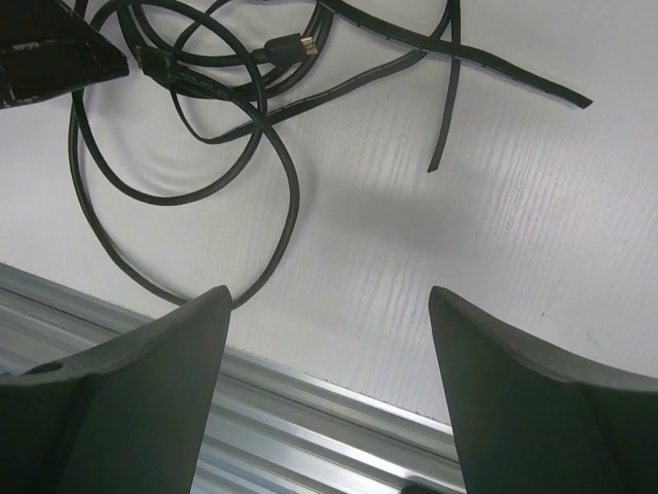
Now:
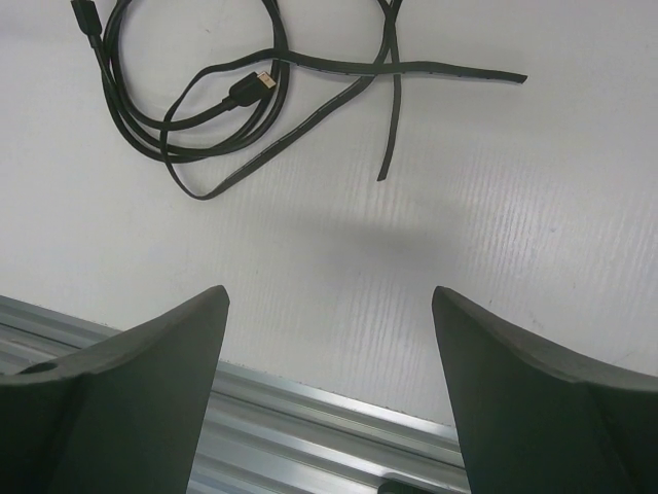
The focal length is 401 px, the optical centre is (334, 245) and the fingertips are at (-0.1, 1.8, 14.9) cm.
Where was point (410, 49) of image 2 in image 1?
[472, 28]
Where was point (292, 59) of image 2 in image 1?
[338, 9]
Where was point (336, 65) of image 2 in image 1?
[388, 28]
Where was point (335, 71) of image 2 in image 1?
[385, 35]
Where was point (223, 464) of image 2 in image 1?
[236, 450]
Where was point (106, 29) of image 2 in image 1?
out of view
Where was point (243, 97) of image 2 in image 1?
[279, 57]
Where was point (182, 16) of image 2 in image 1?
out of view
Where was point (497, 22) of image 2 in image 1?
out of view
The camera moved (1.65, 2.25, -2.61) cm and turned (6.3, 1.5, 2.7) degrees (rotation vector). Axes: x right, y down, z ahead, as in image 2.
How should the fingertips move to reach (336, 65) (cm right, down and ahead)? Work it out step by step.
Match in image 1: (388, 28)
Lens distortion: small
Without the rotation = (388, 28) rotated by (-6.3, -1.5, -2.7) degrees = (366, 81)
Parallax in x = 366 - 336 = 30 px
Pixels from centre = 366 - 334 = 32 px
Depth = (focal length * move right - pixels from centre * move ahead) / parallax = (401 * 1.65 - 32 * (-2.61)) / 30 = (661.65 - (-83.52)) / 30 = 745.17 / 30 = 24.8 cm
Right of the camera = (x - centre x) * depth / focal length = (336 - 334) * 24.8 / 401 = 0.1 cm
Down from the camera = (y - centre y) * depth / focal length = (65 - 245) * 24.8 / 401 = -11.1 cm
Offset = (right, down, depth) - fingertips = (0.1, -11.1, 24.8) - (-0.1, 1.8, 14.9) = (0.2, -12.9, 9.9) cm
Is that point where the fingertips would close? no
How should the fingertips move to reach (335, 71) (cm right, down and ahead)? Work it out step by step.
Match in image 1: (385, 35)
Lens distortion: small
Without the rotation = (385, 35) rotated by (-6.3, -1.5, -2.7) degrees = (364, 87)
Parallax in x = 364 - 335 = 29 px
Pixels from centre = 364 - 334 = 30 px
Depth = (focal length * move right - pixels from centre * move ahead) / parallax = (401 * 1.65 - 30 * (-2.61)) / 29 = (661.65 - (-78.3)) / 29 = 739.95 / 29 = 25.5 cm
Right of the camera = (x - centre x) * depth / focal length = (335 - 334) * 25.5 / 401 = 0.1 cm
Down from the camera = (y - centre y) * depth / focal length = (71 - 245) * 25.5 / 401 = -11.1 cm
Offset = (right, down, depth) - fingertips = (0.1, -11.1, 25.5) - (-0.1, 1.8, 14.9) = (0.2, -12.9, 10.6) cm
Is that point where the fingertips would close? no
